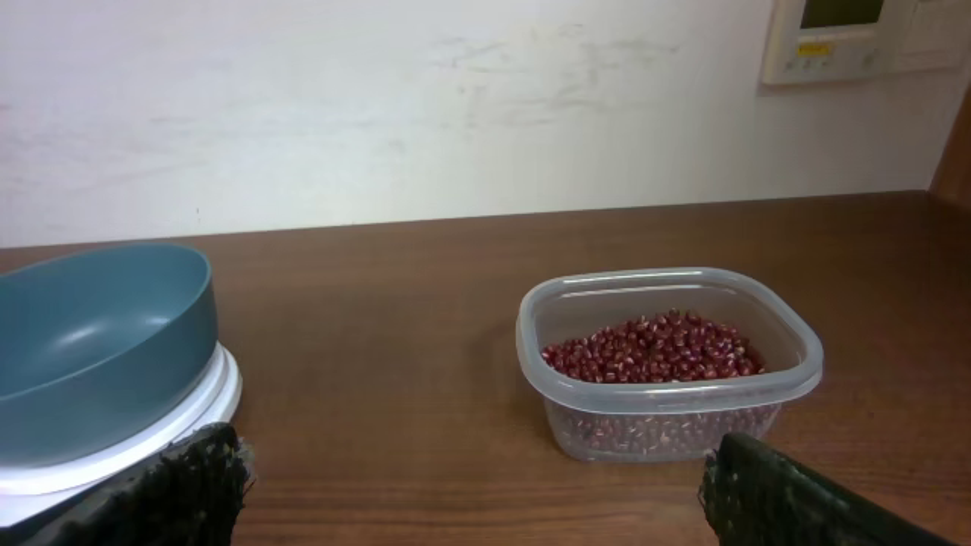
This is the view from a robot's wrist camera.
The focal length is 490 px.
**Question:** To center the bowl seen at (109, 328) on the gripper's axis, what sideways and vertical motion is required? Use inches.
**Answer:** 10.8 left, then 4.5 down

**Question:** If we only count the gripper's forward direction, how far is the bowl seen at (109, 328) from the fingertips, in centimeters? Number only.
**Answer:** 23.5

